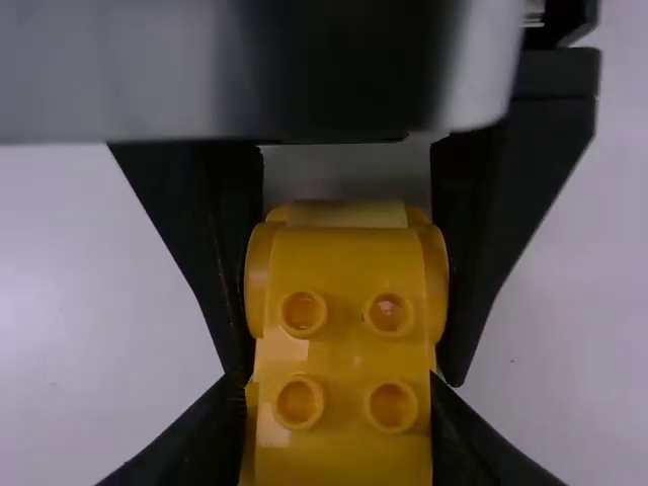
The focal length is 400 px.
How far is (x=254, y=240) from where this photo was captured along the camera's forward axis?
0.310ft

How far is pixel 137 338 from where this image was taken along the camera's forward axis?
0.14 metres

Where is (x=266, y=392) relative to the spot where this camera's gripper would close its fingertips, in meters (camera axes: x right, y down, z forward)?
(-0.012, -0.006, -0.016)

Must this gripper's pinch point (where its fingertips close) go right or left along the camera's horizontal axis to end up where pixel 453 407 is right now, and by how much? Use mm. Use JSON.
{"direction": "right", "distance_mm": 23}

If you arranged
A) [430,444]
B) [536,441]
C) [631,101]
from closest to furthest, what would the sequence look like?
[430,444] < [536,441] < [631,101]

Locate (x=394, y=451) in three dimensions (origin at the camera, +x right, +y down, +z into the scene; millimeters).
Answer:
(13, 39, 75)

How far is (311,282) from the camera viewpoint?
0.08 meters

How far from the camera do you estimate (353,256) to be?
0.08 m

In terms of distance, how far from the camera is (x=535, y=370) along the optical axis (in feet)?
0.41

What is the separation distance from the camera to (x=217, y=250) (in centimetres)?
9.3

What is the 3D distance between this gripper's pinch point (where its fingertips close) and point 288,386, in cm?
2.1

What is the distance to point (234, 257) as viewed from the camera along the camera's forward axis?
0.10 meters

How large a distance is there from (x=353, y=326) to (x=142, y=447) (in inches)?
3.77

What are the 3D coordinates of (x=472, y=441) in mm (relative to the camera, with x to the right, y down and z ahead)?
(23, 30, 61)

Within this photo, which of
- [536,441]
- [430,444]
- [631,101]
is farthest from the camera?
[631,101]

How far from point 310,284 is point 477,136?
0.154ft

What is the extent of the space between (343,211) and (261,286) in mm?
29

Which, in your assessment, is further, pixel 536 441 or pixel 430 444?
pixel 536 441

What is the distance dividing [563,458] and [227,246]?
0.381 ft

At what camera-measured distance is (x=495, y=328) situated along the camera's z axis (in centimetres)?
13.1

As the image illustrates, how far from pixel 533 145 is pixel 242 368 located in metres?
0.09

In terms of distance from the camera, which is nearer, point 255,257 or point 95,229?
point 255,257

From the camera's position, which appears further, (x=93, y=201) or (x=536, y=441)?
(x=93, y=201)

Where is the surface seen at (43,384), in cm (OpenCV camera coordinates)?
(-9.9, 4.8, 13.8)

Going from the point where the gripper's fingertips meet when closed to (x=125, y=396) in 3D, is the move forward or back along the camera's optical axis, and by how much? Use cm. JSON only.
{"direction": "forward", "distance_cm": 3.9}

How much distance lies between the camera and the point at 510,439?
12.0 cm

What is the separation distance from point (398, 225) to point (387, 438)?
47mm
